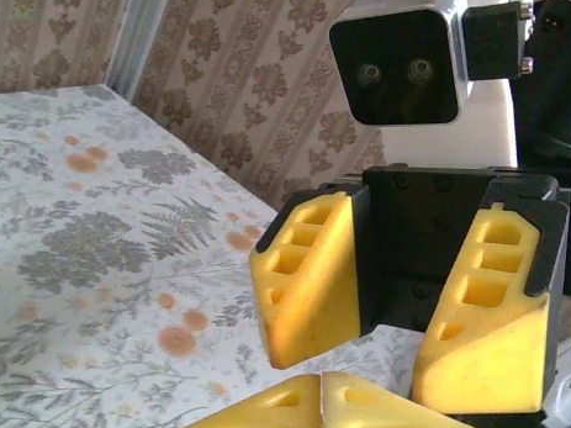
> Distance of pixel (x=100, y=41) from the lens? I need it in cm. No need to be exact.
84 cm
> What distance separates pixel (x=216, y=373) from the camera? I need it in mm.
499 mm
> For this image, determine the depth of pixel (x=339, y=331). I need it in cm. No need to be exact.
17 cm
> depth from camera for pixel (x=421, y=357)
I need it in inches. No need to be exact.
4 in
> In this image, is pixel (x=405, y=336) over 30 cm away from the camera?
yes
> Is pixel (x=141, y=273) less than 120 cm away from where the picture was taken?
yes
